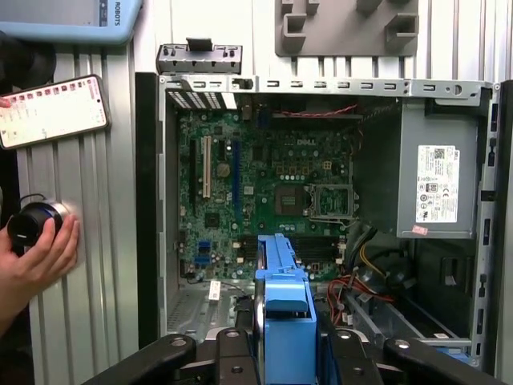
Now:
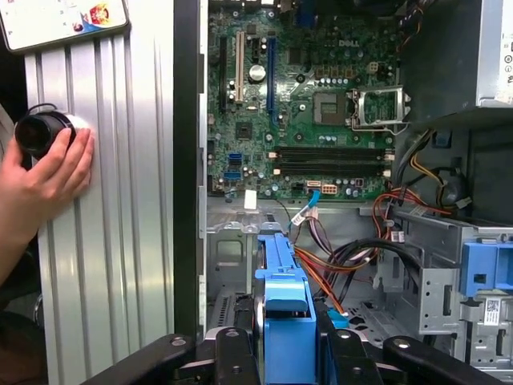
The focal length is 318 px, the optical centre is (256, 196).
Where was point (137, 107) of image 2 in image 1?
[117, 194]
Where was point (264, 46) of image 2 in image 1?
[228, 148]
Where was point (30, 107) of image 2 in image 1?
[21, 197]
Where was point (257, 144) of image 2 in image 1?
[224, 232]
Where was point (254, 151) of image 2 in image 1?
[221, 238]
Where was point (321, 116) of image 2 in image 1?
[281, 207]
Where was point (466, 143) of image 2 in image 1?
hidden
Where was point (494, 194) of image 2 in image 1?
[432, 283]
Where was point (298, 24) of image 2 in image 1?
[260, 126]
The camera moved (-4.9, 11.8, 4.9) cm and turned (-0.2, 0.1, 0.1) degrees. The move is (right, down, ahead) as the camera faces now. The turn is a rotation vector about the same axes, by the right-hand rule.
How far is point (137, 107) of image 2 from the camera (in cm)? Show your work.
Match in image 1: (117, 194)
Lens distortion: small
Without the rotation = (117, 194) rotated by (0.2, -0.1, -0.1) degrees = (116, 193)
Shift in y = 193 − 107 = 86 px
Pixels from centre = 193 − 196 = -3 px
Depth = (focal length × move down − pixels from centre × move ahead) / shift = (318 × 11.8 − (-3) × 4.9) / 86 = (3752.4 − (-14.7)) / 86 = 3767.1 / 86 = 43.8 cm
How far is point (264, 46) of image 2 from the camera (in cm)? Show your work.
Match in image 1: (228, 148)
Lens distortion: small
Without the rotation = (228, 148) rotated by (0.2, -0.1, -0.1) degrees = (227, 147)
Shift in y = 147 − 46 = 101 px
Pixels from centre = 147 − 196 = -49 px
Depth = (focal length × move down − pixels from centre × move ahead) / shift = (318 × 11.8 − (-49) × 4.9) / 101 = (3752.4 − (-240.1)) / 101 = 3992.5 / 101 = 39.5 cm
